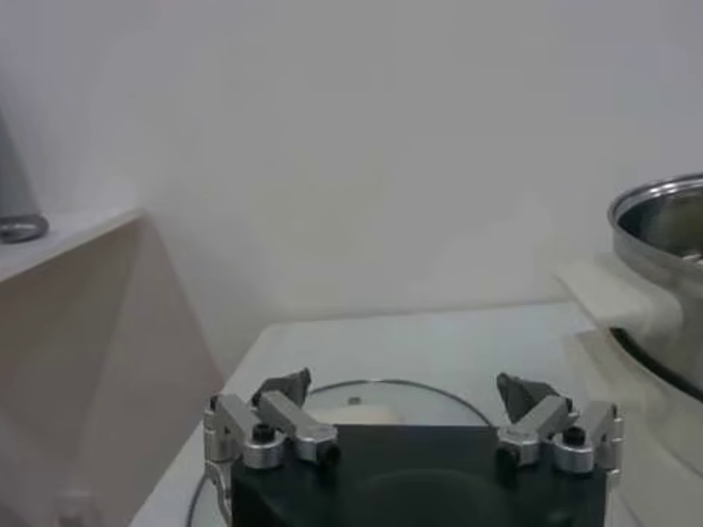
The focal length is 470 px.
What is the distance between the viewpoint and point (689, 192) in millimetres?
362

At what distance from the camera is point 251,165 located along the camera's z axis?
670mm

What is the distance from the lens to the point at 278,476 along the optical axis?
0.137m

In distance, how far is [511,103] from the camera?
0.578 m

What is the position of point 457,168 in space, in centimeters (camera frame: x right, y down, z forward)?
(14.2, -12.6, 61.8)

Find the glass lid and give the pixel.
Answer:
(358, 408)

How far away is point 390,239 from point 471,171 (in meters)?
0.147

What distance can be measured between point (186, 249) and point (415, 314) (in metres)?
0.359

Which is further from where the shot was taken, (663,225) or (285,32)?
(285,32)

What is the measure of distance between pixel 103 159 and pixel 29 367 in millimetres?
425

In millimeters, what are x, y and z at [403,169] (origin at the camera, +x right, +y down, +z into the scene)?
(70, -126, 632)

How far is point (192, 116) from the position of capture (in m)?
0.662

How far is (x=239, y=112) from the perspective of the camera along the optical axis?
0.648 meters

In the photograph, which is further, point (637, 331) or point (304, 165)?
point (304, 165)

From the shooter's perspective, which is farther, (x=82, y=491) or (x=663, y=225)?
(x=82, y=491)

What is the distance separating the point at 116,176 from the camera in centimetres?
71.4

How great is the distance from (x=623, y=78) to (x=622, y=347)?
413 millimetres

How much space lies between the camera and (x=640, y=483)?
301 millimetres
